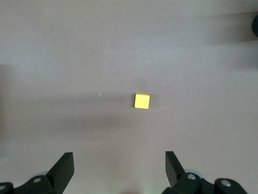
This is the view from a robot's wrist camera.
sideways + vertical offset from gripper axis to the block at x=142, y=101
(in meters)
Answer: right by 0.058 m, up by 0.000 m
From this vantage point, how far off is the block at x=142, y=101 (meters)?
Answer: roughly 0.564 m
